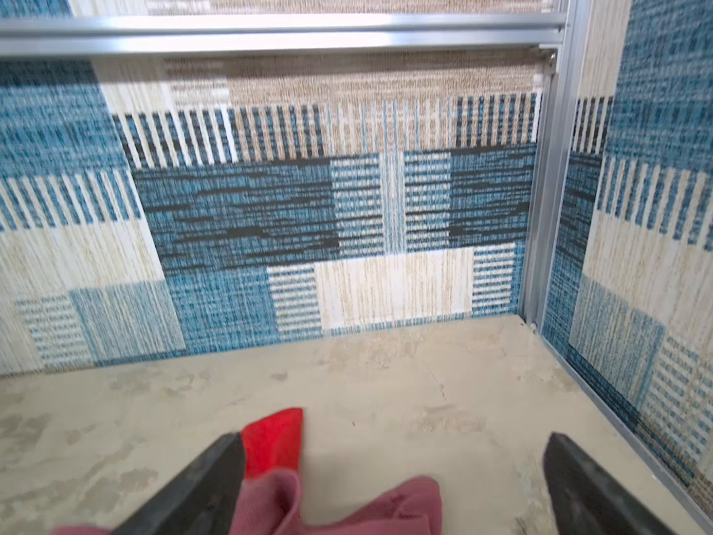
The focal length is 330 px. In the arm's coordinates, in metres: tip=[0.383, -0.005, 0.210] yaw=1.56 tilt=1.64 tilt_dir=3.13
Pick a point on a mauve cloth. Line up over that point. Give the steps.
Mauve cloth: at (391, 533)
Where the gripper would land: below the image
Error right in the image ≈ -0.007 m
Error up in the image ≈ 0.076 m
Image right, in the arm's axes = (cos(yaw), sin(yaw)) = (cos(1.56), sin(1.56)) = (0.011, 1.000)
Image up, in the arm's axes = (-sin(yaw), cos(yaw)) = (-1.000, 0.011)
Move = error right × image right + error up × image up = -0.007 × (0.011, 1.000) + 0.076 × (-1.000, 0.011) = (-0.076, -0.006) m
New position = tip + move = (0.383, -0.005) + (-0.076, -0.006) = (0.307, -0.011) m
Length of the move = √((-0.076)² + (-0.006)²) = 0.076 m
Already lined up (within 0.02 m)? 0.076 ≥ 0.02, so no
